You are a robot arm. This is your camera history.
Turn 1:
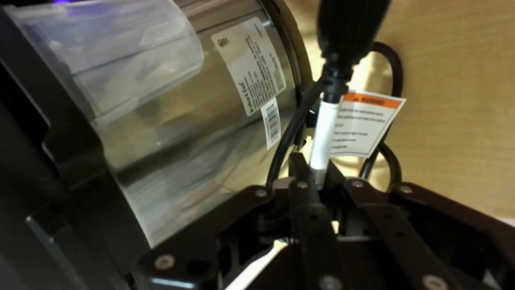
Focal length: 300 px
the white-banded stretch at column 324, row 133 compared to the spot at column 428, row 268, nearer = The spot at column 428, row 268
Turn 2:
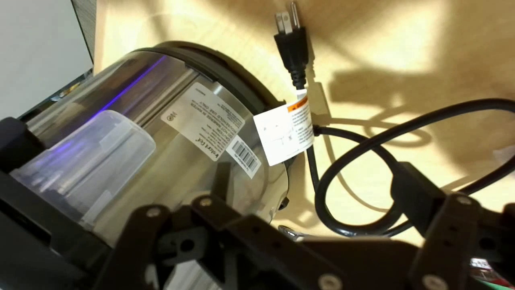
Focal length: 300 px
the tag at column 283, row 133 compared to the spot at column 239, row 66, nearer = The tag at column 283, row 133
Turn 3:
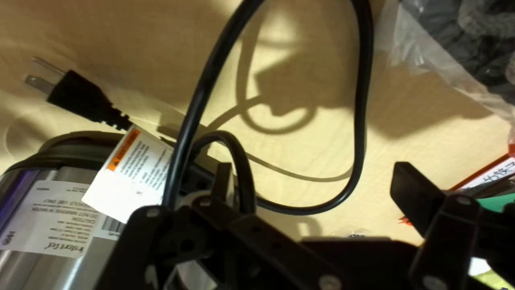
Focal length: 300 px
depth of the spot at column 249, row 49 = 0.19 metres
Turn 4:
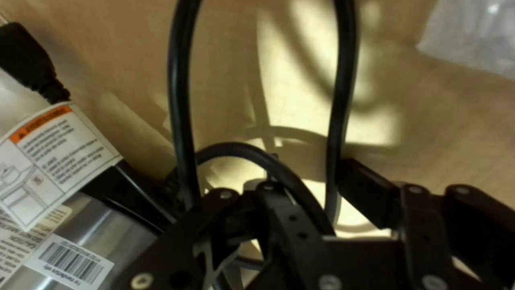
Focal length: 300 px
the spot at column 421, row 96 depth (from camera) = 0.13 metres
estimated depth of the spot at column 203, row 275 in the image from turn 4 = 0.09 metres
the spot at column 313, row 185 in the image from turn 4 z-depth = 0.19 metres
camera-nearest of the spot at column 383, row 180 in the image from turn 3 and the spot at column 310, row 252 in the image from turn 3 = The spot at column 310, row 252 in the image from turn 3
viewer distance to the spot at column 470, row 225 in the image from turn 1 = 0.10 metres
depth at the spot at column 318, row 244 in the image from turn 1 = 0.09 metres
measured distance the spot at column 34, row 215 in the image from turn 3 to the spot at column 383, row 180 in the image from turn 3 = 0.30 metres
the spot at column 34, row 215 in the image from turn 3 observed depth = 0.22 metres
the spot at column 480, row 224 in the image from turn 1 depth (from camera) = 0.10 metres
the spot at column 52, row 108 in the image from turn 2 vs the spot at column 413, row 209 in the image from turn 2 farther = The spot at column 52, row 108 in the image from turn 2
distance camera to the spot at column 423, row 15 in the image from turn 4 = 0.11 metres
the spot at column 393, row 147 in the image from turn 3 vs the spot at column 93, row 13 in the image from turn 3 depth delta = 0.07 metres
